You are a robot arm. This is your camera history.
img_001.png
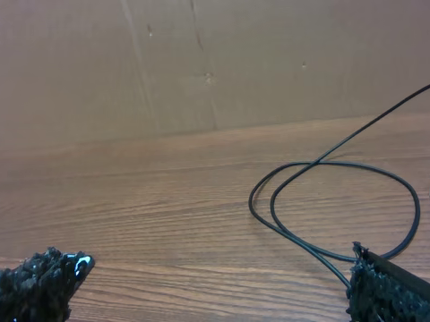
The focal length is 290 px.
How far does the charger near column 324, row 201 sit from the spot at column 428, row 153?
19.0 cm
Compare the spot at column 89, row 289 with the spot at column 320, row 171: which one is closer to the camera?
the spot at column 89, row 289
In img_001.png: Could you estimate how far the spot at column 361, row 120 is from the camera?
55.8 cm
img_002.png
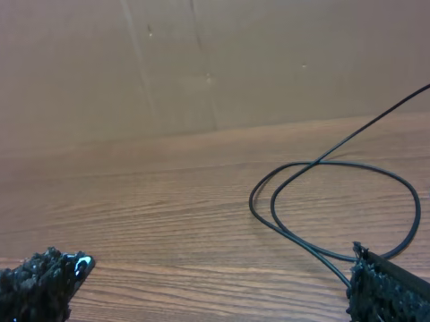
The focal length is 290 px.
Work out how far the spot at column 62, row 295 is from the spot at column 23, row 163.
77.5 cm
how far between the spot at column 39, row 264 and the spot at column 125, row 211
38.6 cm
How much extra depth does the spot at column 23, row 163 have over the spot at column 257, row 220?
35.2 cm
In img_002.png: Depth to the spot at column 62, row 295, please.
8.8 cm
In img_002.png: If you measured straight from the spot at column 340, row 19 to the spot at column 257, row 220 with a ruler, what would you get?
38.5 cm
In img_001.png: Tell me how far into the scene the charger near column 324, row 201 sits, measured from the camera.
37.9 cm
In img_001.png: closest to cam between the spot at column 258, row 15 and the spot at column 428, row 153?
the spot at column 428, row 153
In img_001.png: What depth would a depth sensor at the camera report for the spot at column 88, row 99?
69.2 cm
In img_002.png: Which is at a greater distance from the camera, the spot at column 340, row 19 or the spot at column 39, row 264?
the spot at column 340, row 19
